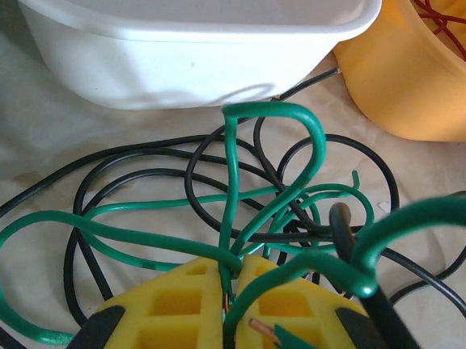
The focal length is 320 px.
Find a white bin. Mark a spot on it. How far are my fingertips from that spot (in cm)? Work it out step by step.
Where the fingertips would meet: pixel (229, 273), depth ≈ 9.4 cm
White bin: pixel (201, 34), depth ≈ 10.1 cm
Forward = object depth − fingertip depth = 10.1 − 9.4 = 0.7 cm
Right of the fingertips ≈ -0.9 cm
Down from the fingertips ≈ -7.4 cm
Total distance = √(forward² + right² + down²) = √(0.7² + (-0.9)² + (-7.4)²) = 7.5 cm
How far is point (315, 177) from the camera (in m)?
0.17
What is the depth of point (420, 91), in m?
0.17
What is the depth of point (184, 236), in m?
0.14
